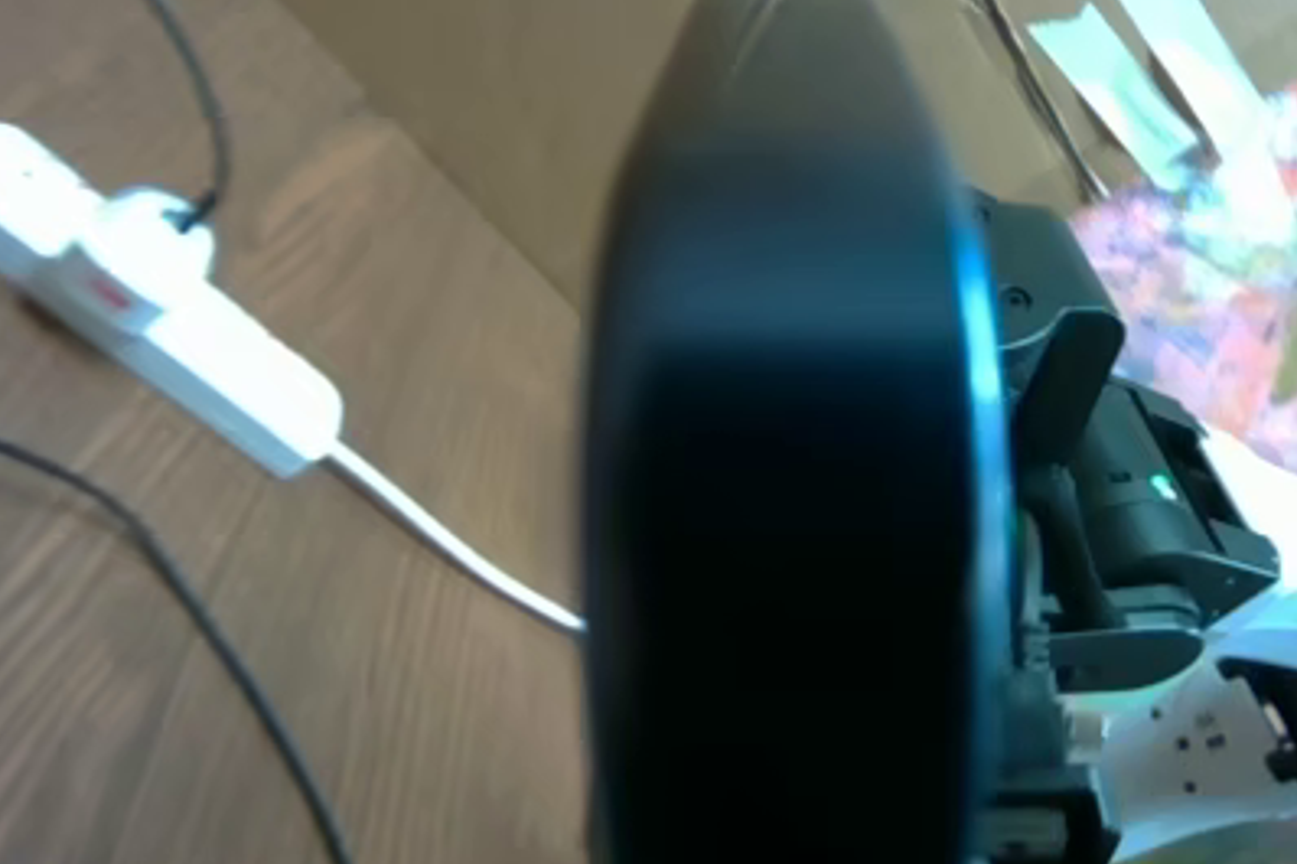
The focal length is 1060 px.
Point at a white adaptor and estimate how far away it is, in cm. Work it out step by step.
Pixel: (96, 255)
Edge pixels: (99, 343), (180, 233)
Apparent size = sqrt((180 - 99)^2 + (343 - 233)^2) = 137 px
Physical size ≈ 6.3 cm
Depth = focal length * physical size / apparent size = 1060 * 6.3 / 137 = 48.7 cm
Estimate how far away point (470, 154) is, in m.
0.87
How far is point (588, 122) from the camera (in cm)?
85.6
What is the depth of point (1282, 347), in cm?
106.0
